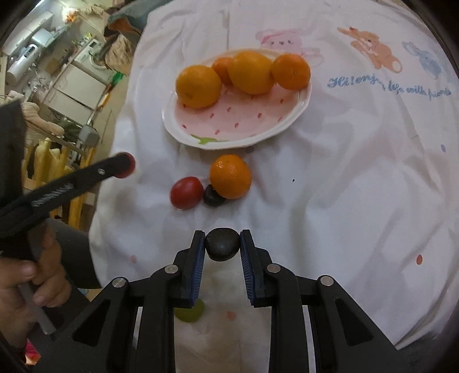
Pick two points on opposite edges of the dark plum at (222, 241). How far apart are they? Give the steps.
Physical size ≈ 2.3 cm
Edge pixels: (222, 227), (222, 261)
Size in pixels = 261 − 227 = 34 px
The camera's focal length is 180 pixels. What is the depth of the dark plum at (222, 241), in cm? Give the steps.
Distance = focal length × physical size ÷ size in pixels = 180 × 2.3 ÷ 34 = 12.2 cm
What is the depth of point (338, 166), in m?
0.14
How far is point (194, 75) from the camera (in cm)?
18.5
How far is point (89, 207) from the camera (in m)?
1.16
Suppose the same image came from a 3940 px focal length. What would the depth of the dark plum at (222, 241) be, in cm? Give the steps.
Distance = focal length × physical size ÷ size in pixels = 3940 × 2.3 ÷ 34 = 266.5 cm
